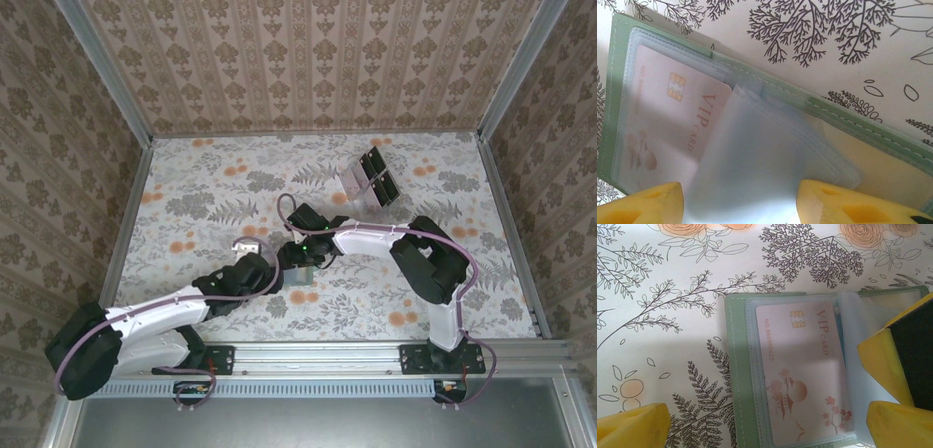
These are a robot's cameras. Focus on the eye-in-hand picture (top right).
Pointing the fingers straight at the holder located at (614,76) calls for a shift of 6.6 centimetres to the left and 3.0 centimetres up.
